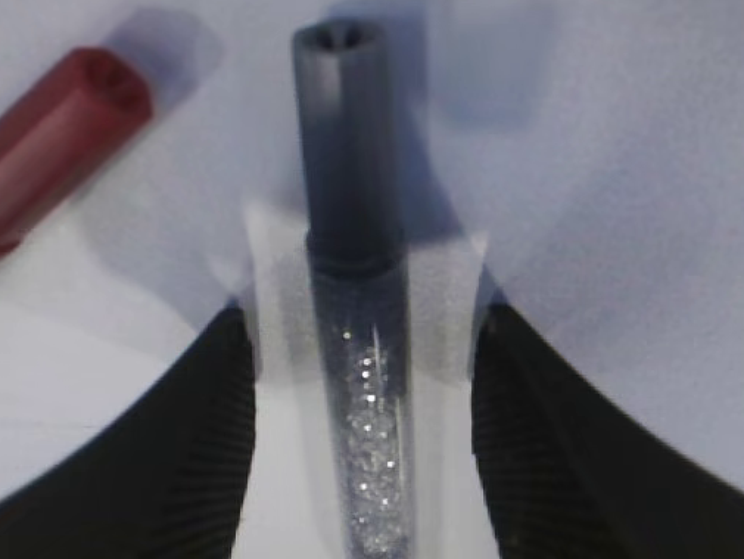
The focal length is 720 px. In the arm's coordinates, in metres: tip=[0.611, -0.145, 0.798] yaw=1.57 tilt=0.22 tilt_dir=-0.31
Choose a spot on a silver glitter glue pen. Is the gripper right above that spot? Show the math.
Silver glitter glue pen: pixel (357, 295)
Where the gripper would land: (359, 329)
Gap right in the image ≈ 0.000 m
Gap up in the image ≈ 0.021 m
Image right, in the arm's axes = (cos(yaw), sin(yaw)) = (cos(1.57), sin(1.57)) = (0.001, 1.000)
Image up, in the arm's axes = (-sin(yaw), cos(yaw)) = (-1.000, 0.001)
Move = gap right × image right + gap up × image up = 0.000 × (0.001, 1.000) + 0.021 × (-1.000, 0.001) = (-0.021, 0.000) m
New position = tip + move = (0.611, -0.145) + (-0.021, 0.000) = (0.590, -0.145) m
Length of the move = √((-0.021)² + 0.000²) = 0.021 m
Lined up (within 0.02 m)? 0.021 ≥ 0.02, so no
